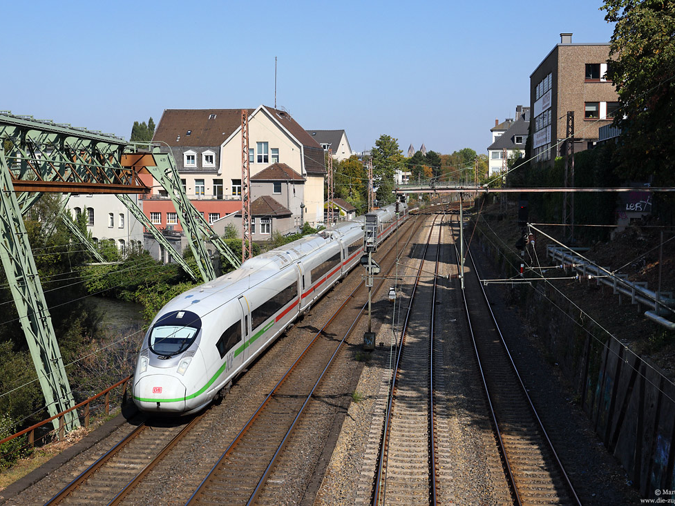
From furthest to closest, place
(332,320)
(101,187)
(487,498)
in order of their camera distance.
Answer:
(332,320)
(101,187)
(487,498)

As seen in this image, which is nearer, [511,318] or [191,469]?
[191,469]

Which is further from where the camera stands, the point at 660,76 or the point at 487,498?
the point at 660,76

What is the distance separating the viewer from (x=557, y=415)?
15800 millimetres

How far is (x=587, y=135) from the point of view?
40135 mm

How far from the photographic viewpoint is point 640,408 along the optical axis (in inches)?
501

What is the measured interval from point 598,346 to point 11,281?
617 inches

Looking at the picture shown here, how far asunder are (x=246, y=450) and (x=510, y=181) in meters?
39.2

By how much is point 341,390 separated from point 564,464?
6643 millimetres

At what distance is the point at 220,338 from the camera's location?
15443mm

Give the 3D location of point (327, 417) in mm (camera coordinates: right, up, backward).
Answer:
(-254, -4327, -15344)

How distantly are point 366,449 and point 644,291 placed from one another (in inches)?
331

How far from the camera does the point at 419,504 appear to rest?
11.4m

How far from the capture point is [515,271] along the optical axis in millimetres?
31740

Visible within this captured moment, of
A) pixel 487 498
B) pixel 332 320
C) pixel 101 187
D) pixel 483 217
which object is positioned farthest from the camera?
pixel 483 217

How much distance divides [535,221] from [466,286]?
10.9m

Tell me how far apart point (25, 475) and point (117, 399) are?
8.71 m

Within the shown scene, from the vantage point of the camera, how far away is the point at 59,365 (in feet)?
50.0

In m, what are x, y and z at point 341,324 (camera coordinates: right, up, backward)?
(0.18, -3.07, -24.92)

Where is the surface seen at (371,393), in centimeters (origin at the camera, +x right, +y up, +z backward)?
(100, -417, -1727)

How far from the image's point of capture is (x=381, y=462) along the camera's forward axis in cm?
1259

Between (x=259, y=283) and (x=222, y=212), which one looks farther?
(x=222, y=212)

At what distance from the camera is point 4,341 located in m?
21.1
